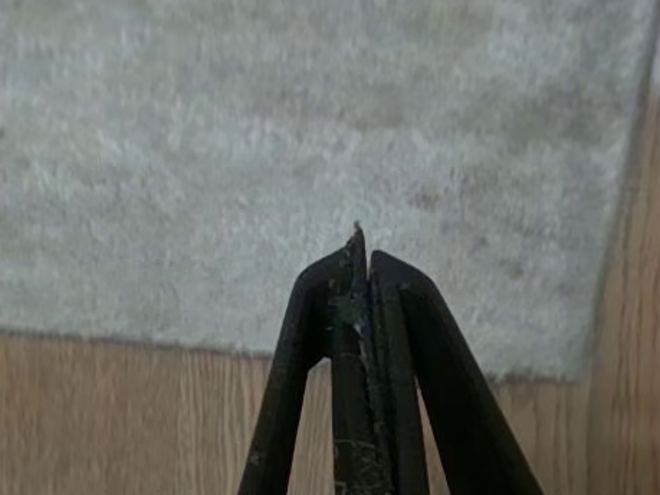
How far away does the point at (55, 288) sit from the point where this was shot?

About 0.520 m.

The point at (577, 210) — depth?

Somewhere near 0.516 m.

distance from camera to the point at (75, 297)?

Looks like 0.521 m.

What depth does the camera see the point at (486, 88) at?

Roughly 0.503 m.

